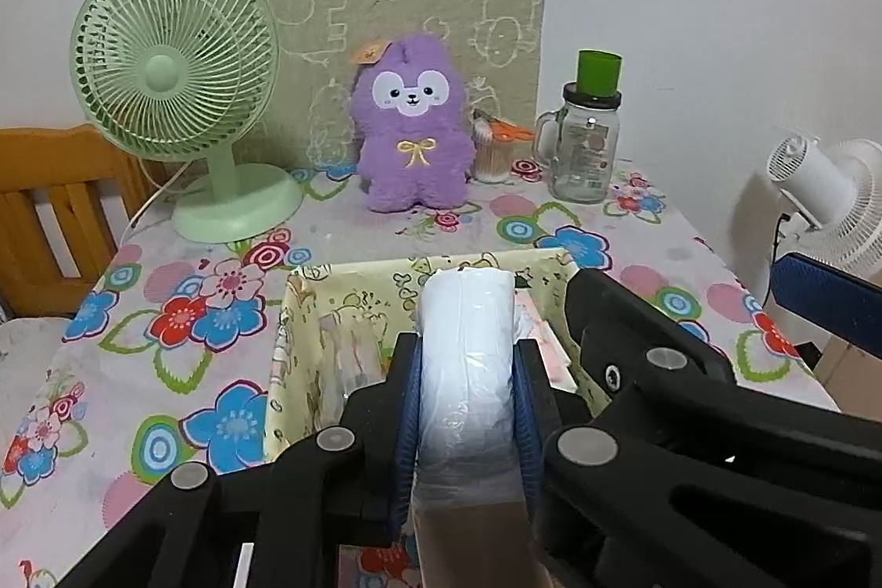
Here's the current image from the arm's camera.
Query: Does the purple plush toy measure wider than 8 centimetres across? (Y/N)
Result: Y.
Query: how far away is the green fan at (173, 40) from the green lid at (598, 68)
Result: That's roughly 44.3 centimetres.
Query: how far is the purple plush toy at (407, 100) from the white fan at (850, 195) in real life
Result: Around 71.9 centimetres, point to point.
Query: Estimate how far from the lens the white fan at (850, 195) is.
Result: About 61.0 centimetres.
